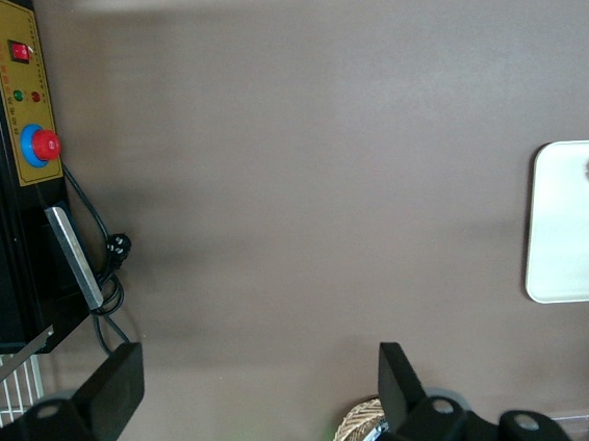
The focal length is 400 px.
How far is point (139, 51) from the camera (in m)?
0.568
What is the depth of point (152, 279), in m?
0.634
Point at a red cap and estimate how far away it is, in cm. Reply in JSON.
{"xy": [45, 140], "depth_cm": 51.0}
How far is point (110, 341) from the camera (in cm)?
65.2
